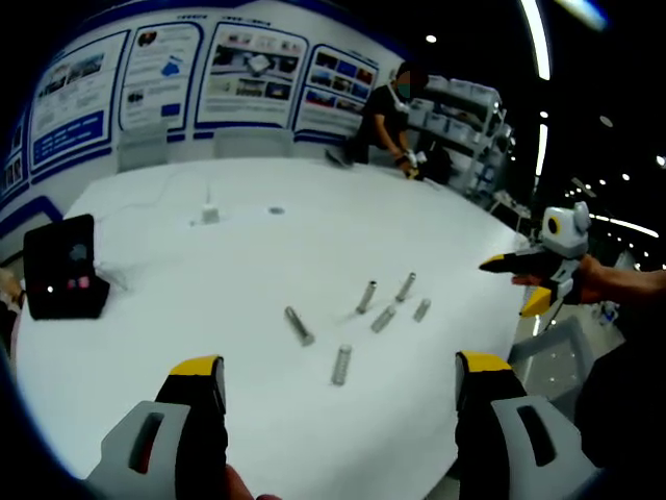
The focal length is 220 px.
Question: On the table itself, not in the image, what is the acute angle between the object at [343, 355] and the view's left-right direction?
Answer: 78°

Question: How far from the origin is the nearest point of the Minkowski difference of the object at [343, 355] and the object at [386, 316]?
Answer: 5.3cm

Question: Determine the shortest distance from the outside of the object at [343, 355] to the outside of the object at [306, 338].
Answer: 3.5cm

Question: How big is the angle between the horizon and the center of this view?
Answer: 33°

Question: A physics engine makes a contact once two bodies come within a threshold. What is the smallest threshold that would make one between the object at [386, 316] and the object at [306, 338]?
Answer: 9.3cm

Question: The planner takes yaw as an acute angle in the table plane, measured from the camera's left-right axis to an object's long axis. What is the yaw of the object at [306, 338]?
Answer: 52°

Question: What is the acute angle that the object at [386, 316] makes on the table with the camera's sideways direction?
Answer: 47°

